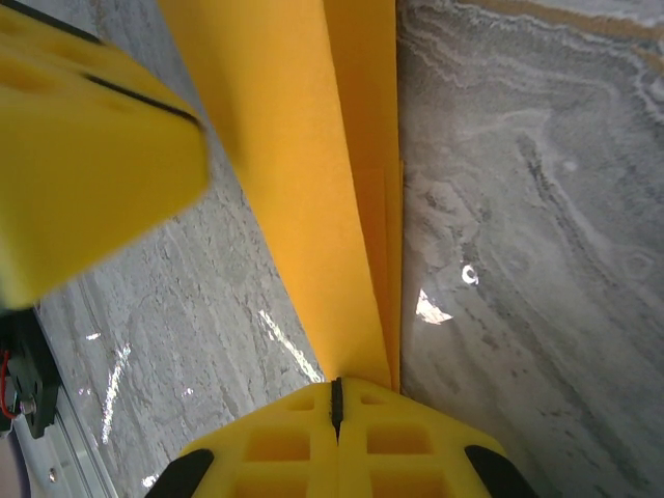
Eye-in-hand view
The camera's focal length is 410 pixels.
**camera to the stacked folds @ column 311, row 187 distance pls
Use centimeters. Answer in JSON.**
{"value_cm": 8.2}

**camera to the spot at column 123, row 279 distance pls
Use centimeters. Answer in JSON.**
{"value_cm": 17.7}

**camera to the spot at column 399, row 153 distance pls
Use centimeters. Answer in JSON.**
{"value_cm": 8.1}

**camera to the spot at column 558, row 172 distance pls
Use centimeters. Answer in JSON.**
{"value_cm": 6.3}

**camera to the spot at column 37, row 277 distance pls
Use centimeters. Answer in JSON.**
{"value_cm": 6.5}

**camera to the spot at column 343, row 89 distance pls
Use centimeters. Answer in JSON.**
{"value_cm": 7.3}

